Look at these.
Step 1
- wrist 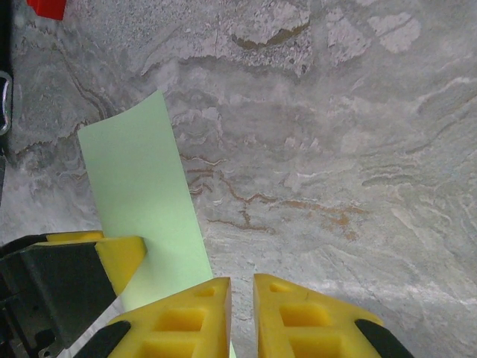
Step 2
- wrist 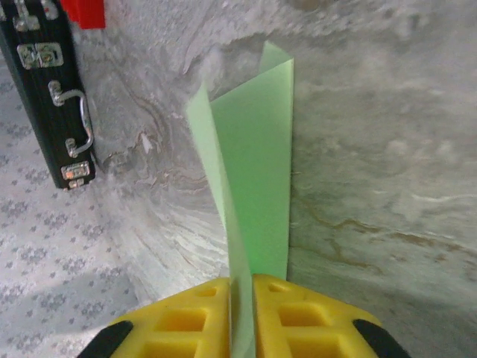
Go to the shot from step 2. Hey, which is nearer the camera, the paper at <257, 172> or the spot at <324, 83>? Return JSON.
{"answer": "spot at <324, 83>"}
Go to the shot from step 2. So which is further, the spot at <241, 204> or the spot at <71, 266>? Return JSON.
{"answer": "spot at <71, 266>"}
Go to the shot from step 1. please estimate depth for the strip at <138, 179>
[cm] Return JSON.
{"answer_cm": 20.8}
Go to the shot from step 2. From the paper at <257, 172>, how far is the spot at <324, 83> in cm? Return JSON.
{"answer_cm": 4.6}
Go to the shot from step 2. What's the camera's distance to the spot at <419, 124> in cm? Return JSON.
{"answer_cm": 7.4}
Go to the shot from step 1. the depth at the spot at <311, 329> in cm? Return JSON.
{"answer_cm": 6.0}
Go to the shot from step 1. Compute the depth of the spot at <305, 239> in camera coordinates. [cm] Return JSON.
{"answer_cm": 13.2}
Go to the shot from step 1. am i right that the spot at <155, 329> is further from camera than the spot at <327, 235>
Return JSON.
{"answer": false}
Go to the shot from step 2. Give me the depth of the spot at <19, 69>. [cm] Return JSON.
{"answer_cm": 32.9}
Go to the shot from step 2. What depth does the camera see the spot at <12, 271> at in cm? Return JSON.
{"answer_cm": 62.1}
